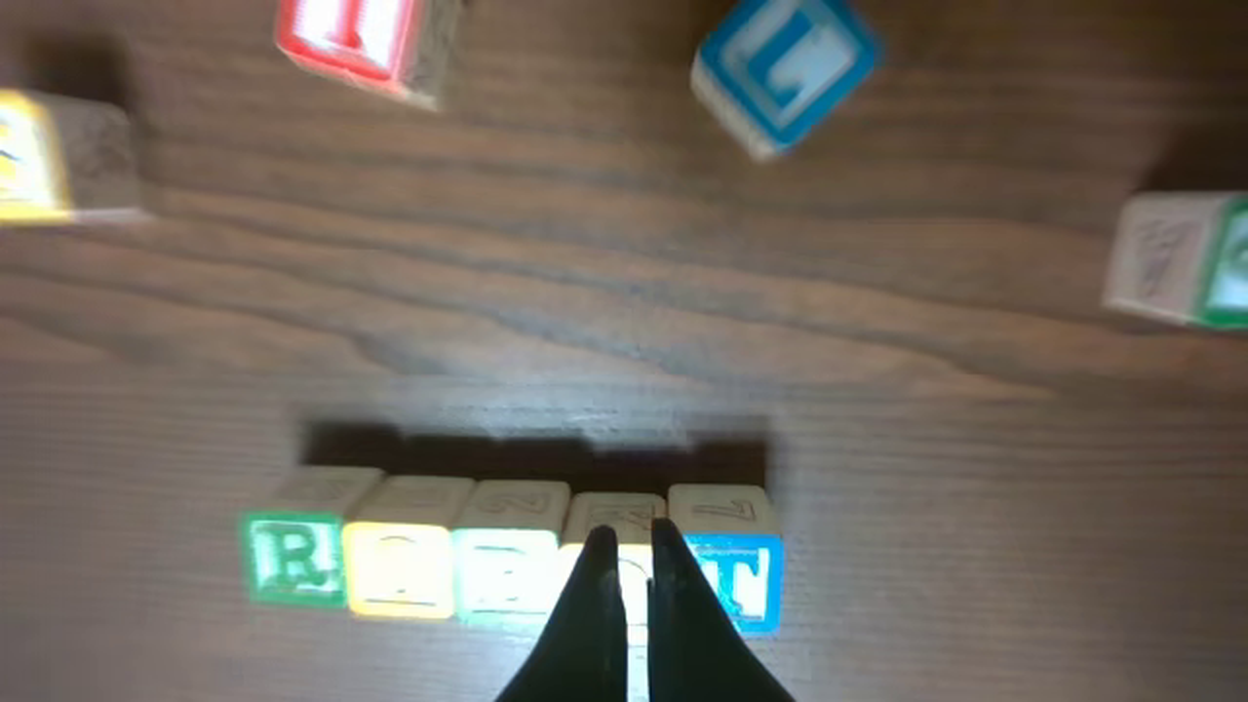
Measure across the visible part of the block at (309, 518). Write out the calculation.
Actual size: about 4.0 cm
Edge pixels: (304, 606), (313, 467)
Size in the image = sqrt((313 - 304)^2 + (606 - 467)^2) = 139 px
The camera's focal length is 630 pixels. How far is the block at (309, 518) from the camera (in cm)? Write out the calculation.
Depth = focal length * actual size / size in the image = 630 * 4.0 / 139 = 18.1 cm
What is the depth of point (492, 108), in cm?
17.5
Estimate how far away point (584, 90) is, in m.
0.17
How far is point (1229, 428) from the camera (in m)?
0.18
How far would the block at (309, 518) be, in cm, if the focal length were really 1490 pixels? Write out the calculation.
Depth = focal length * actual size / size in the image = 1490 * 4.0 / 139 = 42.9 cm
